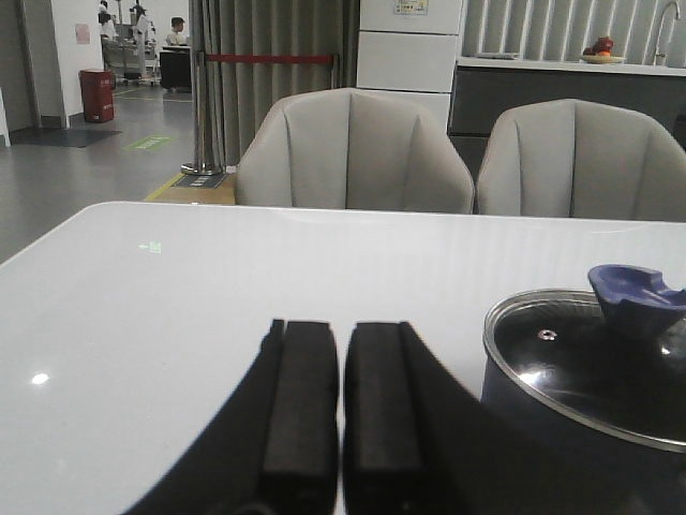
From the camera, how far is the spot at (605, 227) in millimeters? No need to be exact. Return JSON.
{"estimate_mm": 853}
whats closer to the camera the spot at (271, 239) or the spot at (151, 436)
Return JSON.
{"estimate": "spot at (151, 436)"}
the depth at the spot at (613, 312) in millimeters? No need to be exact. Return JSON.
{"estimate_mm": 308}
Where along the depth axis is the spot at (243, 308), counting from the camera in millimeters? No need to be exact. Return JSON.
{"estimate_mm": 551}
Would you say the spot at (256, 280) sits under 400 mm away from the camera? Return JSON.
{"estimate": false}
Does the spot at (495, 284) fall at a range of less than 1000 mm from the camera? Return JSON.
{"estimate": true}
